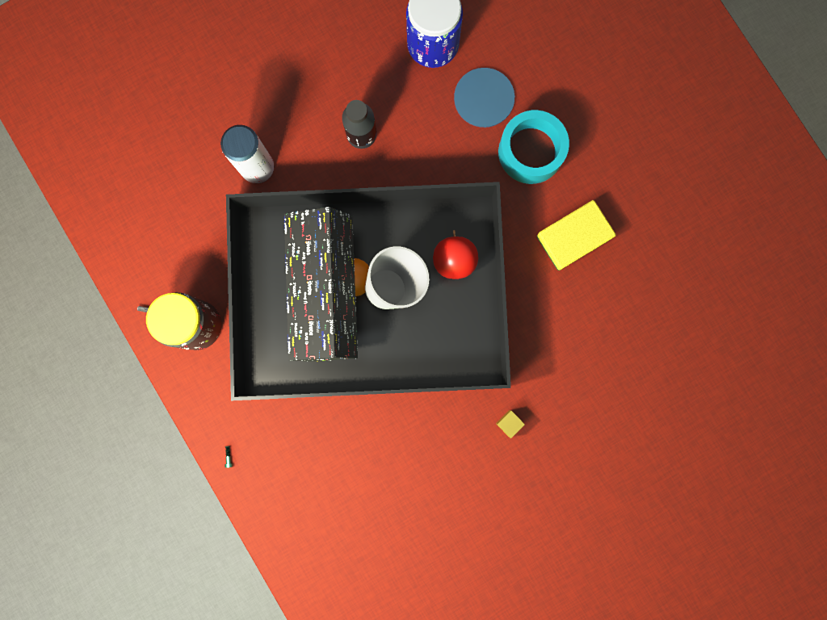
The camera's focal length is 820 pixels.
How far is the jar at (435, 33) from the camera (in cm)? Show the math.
Physical span ≈ 7.6 cm
Edge pixels: (407, 33), (459, 33)
Apparent span = 459 − 407 = 52 px
Distance from the camera = focal length × physical span / apparent span = 820 × 7.6 / 52 = 119.8 cm
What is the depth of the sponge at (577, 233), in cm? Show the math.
Physical span ≈ 10.2 cm
Edge pixels: (547, 252), (604, 217)
Apparent span = √((604 − 547)² + (252 − 217)²) = 67 px
Distance from the camera = focal length × physical span / apparent span = 820 × 10.2 / 67 = 124.8 cm
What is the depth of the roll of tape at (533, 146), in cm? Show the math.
Physical span ≈ 10.8 cm
Edge pixels: (522, 181), (545, 112)
Apparent span = √((545 − 522)² + (181 − 112)²) = 73 px
Distance from the camera = focal length × physical span / apparent span = 820 × 10.8 / 73 = 121.3 cm
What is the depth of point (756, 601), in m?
1.218
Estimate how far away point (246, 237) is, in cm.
126.8
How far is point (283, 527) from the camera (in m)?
1.232
